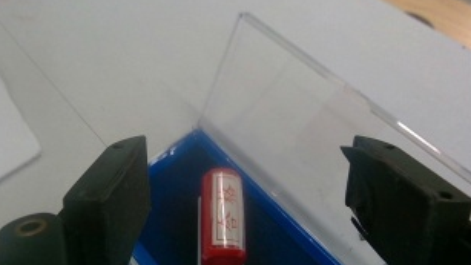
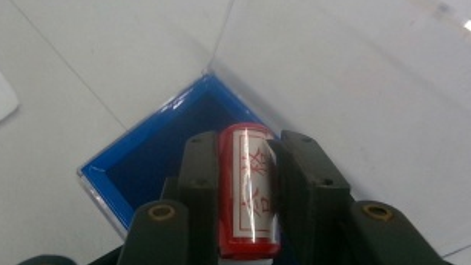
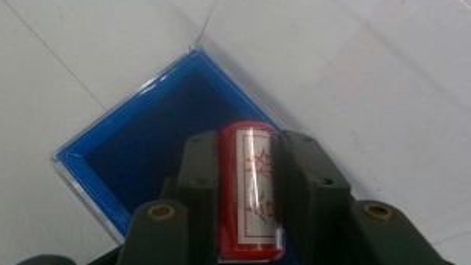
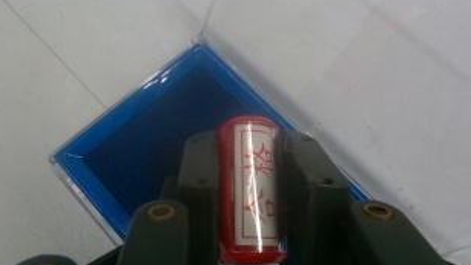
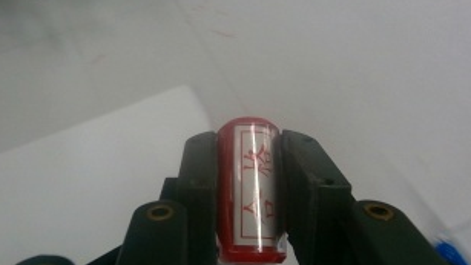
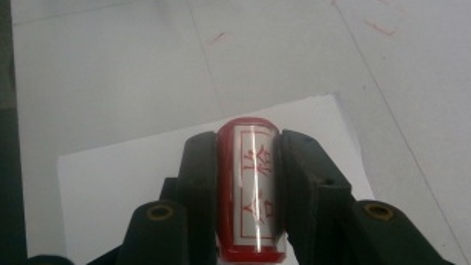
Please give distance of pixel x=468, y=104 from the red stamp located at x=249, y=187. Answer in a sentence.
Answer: A straight line from pixel x=468, y=104 to the red stamp located at x=249, y=187 would be 6.8in long.
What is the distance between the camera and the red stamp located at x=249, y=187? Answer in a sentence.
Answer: From the lens, the red stamp located at x=249, y=187 is about 3.5in away.
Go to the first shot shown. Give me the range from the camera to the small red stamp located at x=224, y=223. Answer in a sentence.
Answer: Seen from the camera, the small red stamp located at x=224, y=223 lies at a depth of 5.6in.
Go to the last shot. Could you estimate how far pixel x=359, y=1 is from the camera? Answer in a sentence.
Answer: The z-distance from the camera to pixel x=359, y=1 is 8.8in.
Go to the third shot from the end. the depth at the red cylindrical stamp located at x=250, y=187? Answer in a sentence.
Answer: Seen from the camera, the red cylindrical stamp located at x=250, y=187 lies at a depth of 3.5in.
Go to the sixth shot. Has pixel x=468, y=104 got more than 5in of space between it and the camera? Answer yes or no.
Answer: Yes.
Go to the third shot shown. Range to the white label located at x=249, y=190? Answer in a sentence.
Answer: The z-distance from the camera to the white label located at x=249, y=190 is 3.4in.
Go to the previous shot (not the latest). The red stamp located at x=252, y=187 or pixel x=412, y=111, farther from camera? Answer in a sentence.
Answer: From the camera's viewpoint, the farther of the red stamp located at x=252, y=187 and pixel x=412, y=111 is pixel x=412, y=111.
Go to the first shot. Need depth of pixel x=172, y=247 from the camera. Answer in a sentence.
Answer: Pixel x=172, y=247 lies at roughly 7.2in from the camera.
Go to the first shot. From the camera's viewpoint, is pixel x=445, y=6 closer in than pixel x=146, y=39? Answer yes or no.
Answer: No.
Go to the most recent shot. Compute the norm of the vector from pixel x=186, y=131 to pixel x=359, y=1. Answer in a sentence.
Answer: The distance of pixel x=186, y=131 from pixel x=359, y=1 is about 5.7in.
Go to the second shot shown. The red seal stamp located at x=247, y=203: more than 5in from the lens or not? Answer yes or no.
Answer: No.
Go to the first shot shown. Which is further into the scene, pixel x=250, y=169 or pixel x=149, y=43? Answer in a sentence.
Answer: Checking pixel x=250, y=169 against pixel x=149, y=43, the farther from the camera turns out to be pixel x=149, y=43.
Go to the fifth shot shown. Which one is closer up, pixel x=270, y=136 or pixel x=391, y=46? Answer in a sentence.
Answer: The nearer to the camera, of pixel x=270, y=136 and pixel x=391, y=46, is pixel x=270, y=136.
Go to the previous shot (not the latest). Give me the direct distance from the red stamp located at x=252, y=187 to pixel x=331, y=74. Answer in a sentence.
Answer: The Euclidean distance from the red stamp located at x=252, y=187 to pixel x=331, y=74 measures 7.7in.
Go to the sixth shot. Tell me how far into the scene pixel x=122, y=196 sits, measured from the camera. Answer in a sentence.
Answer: The camera sees pixel x=122, y=196 at a depth of 6.3in.
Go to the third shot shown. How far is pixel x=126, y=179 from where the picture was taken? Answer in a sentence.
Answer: Pixel x=126, y=179 is at a depth of 5.5in.
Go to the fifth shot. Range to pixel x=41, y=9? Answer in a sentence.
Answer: From the lens, pixel x=41, y=9 is about 10.9in away.
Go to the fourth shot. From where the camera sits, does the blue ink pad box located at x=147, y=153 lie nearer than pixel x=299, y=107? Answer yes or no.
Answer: Yes.
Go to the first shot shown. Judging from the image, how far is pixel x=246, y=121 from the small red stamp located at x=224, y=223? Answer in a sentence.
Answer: The vector from pixel x=246, y=121 to the small red stamp located at x=224, y=223 has a length of 4.7in.
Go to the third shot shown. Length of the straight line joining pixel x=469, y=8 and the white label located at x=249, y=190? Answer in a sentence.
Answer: Between pixel x=469, y=8 and the white label located at x=249, y=190, the distance is 8.7in.
